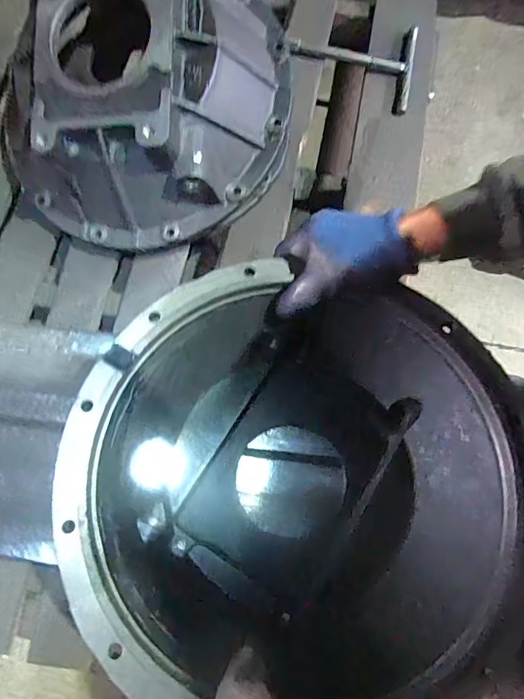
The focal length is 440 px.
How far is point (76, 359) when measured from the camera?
0.52 metres

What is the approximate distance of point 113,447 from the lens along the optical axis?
393mm

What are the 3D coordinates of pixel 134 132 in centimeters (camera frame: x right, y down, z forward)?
(-13.7, -23.1, 48.5)

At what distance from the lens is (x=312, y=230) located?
0.41 m

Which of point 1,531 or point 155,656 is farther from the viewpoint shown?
point 1,531

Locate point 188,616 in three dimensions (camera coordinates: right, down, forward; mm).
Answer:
(-63, 229, 369)

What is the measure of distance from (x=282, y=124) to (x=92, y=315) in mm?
350

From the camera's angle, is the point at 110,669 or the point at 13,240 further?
the point at 13,240

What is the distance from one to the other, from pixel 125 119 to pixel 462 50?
67.3 cm

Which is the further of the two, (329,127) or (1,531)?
(329,127)

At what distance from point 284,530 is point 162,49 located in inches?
20.75

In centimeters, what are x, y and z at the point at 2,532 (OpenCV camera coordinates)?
(-27.3, 19.4, 45.6)

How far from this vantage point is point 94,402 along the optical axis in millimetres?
387

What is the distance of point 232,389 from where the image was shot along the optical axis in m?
0.47

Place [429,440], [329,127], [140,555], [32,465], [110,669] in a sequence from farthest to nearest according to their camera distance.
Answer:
[329,127]
[32,465]
[429,440]
[140,555]
[110,669]

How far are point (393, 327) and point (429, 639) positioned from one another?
0.27 meters

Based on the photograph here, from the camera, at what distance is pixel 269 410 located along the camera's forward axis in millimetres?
489

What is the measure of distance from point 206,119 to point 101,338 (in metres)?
0.28

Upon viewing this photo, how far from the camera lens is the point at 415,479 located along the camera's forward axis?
1.452ft

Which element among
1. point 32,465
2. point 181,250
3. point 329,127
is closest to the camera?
point 32,465

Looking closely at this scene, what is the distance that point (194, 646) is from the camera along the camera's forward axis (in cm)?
34.9

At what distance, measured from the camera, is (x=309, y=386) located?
1.568ft

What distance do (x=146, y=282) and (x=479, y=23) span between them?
0.79 m
